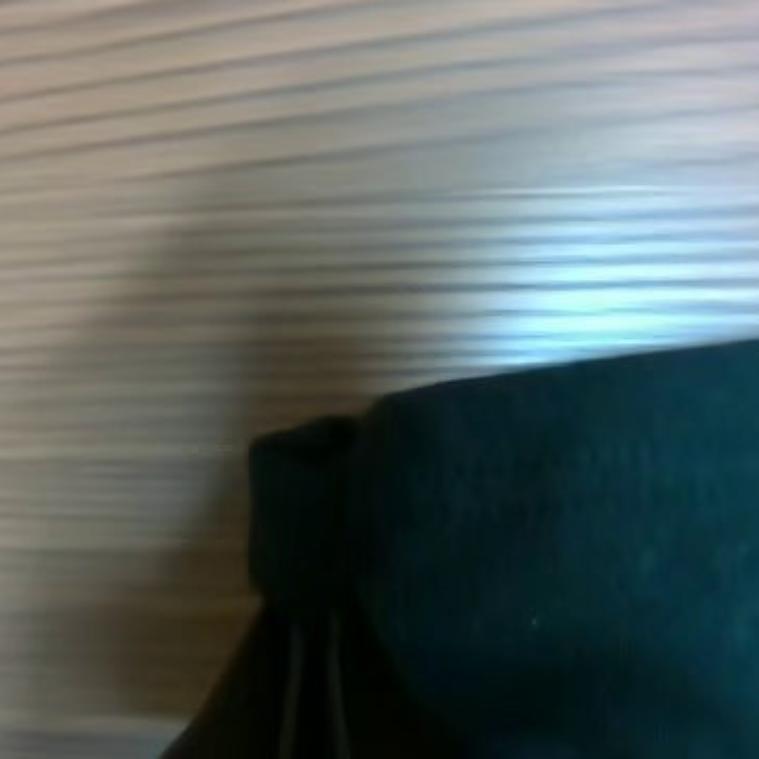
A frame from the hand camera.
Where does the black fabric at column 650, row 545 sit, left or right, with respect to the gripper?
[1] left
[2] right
2
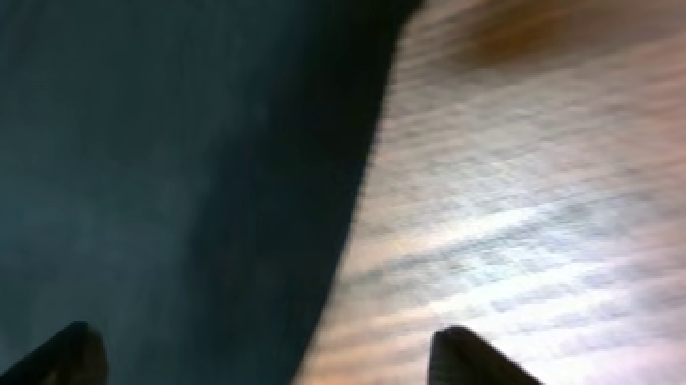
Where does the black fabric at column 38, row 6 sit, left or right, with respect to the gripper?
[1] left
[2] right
1
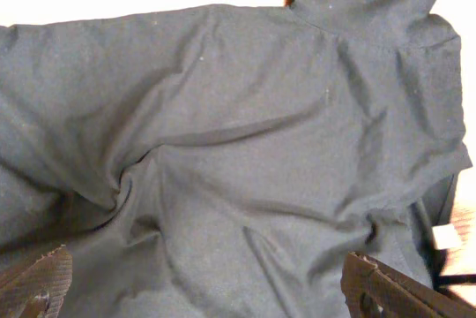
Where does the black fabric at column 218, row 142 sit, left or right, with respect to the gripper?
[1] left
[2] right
2
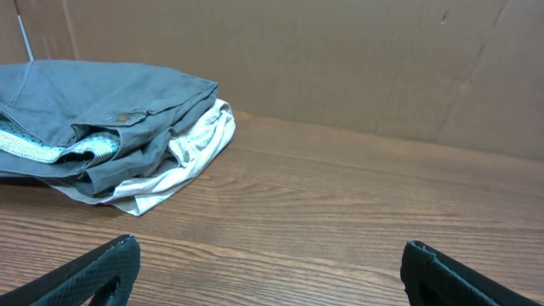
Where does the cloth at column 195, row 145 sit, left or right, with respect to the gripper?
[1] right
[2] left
2
